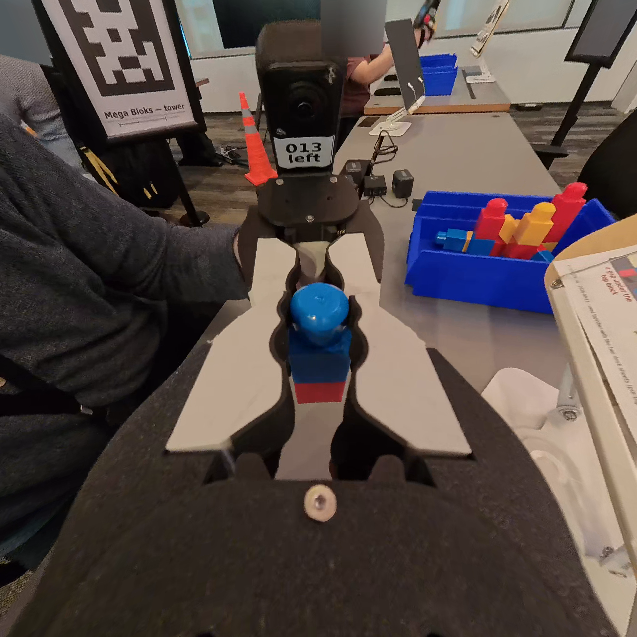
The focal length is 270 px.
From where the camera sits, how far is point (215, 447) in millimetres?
62

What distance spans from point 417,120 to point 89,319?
1707mm

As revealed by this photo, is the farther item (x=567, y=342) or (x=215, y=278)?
(x=215, y=278)

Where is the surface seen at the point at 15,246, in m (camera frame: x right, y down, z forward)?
(-0.282, -0.067, 0.248)

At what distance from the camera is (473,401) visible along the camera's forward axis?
7.4 cm

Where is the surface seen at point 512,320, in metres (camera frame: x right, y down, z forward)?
(0.313, 0.003, 0.432)

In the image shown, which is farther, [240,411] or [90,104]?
[90,104]

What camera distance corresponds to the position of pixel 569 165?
2.529 m

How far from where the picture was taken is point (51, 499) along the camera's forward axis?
31.2cm

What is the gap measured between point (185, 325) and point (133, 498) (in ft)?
1.683

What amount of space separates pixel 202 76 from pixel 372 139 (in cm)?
488.9

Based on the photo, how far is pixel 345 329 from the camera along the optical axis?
5.15 inches

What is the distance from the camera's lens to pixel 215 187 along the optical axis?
8.967ft

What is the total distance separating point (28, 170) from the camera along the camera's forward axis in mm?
266

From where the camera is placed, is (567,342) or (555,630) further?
(567,342)

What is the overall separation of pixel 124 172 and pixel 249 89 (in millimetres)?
4131

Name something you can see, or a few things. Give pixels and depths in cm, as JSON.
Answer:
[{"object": "grey table", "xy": [448, 330], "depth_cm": 42.8}, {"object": "grey-sleeved forearm", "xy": [113, 262], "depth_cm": 35.2}, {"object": "orange traffic cone", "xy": [255, 148], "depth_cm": 253.0}]

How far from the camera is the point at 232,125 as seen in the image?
425.3cm
